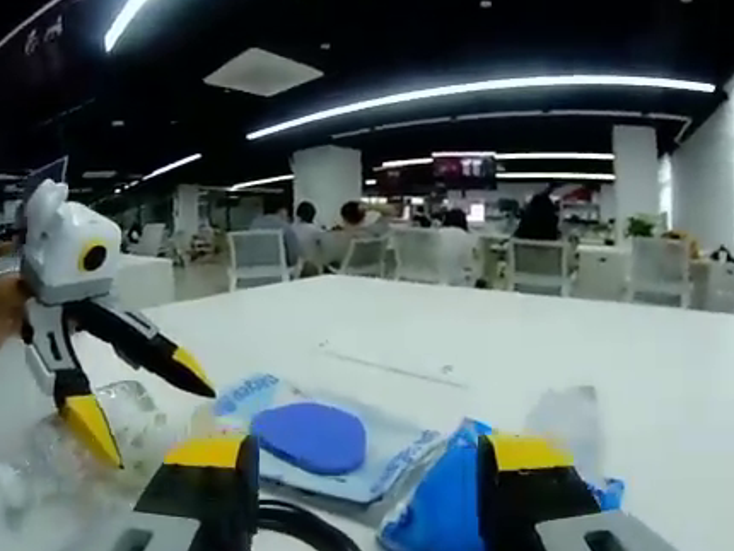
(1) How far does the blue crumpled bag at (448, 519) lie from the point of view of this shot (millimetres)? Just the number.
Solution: 155
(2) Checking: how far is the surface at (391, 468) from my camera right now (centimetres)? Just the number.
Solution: 23.6
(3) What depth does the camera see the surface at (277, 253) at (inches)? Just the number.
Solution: 109.9
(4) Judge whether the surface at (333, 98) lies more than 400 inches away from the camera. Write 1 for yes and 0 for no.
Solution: 0
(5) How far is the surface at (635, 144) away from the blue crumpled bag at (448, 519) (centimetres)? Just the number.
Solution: 531.4
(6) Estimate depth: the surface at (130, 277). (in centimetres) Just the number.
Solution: 179.0
